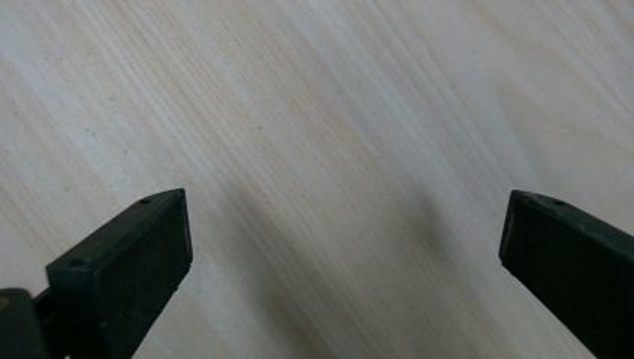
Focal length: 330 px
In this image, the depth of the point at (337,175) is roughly 11 centimeters.
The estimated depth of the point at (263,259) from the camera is 11 centimeters.
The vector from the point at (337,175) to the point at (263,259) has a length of 4 centimeters.
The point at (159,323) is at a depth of 11 centimeters.
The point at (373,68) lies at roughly 12 centimeters from the camera.
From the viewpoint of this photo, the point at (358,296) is 11 centimeters away.
